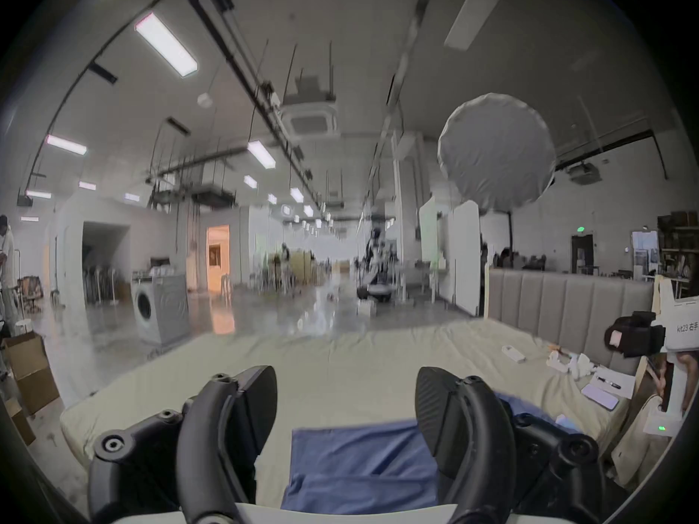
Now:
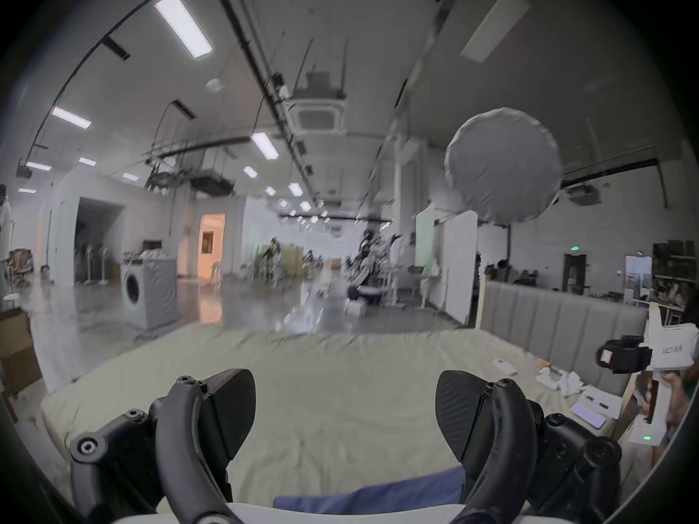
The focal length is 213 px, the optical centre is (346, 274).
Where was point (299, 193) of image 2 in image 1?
[301, 198]
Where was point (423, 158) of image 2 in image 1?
[420, 151]
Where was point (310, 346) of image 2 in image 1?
[319, 347]
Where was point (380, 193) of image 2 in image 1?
[381, 191]
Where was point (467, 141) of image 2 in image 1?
[457, 131]
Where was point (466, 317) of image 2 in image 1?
[477, 308]
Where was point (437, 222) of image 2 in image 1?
[440, 215]
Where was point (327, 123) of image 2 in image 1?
[321, 127]
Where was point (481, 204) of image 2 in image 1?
[478, 192]
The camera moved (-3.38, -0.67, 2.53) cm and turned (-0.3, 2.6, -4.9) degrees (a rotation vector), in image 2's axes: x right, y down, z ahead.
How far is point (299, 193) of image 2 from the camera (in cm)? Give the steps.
In image 1: (301, 198)
Lens distortion: small
With the camera's turn undone = (301, 198) rotated by (0.3, -2.6, 4.9) degrees = (298, 192)
Disparity in x = 298 - 299 = -1 px, too small to triangulate
Depth by eye ≈ 775.1 cm
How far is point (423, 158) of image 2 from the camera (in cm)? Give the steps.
In image 1: (420, 151)
Lens distortion: too large to triangulate
Depth by eye ≈ 618.7 cm
